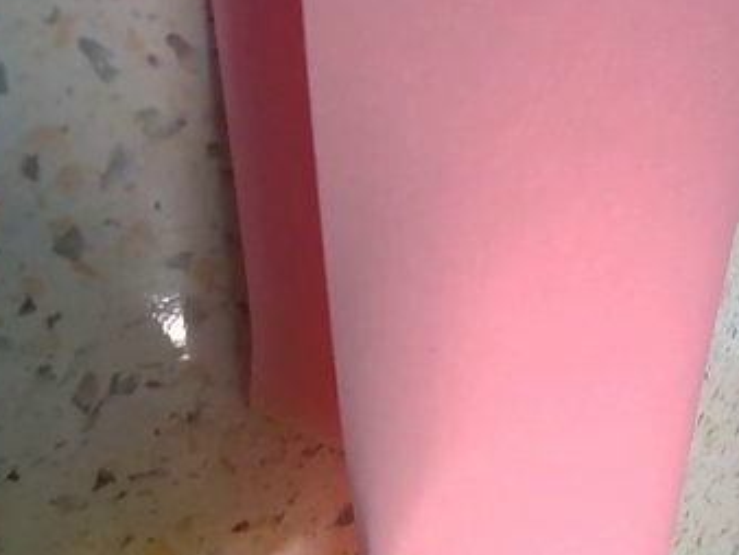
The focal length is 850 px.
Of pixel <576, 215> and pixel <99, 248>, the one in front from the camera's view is pixel <99, 248>.
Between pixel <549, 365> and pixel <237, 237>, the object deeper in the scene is pixel <549, 365>.
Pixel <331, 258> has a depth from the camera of 8.7 centimetres.
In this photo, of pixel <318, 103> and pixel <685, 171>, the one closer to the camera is pixel <318, 103>.
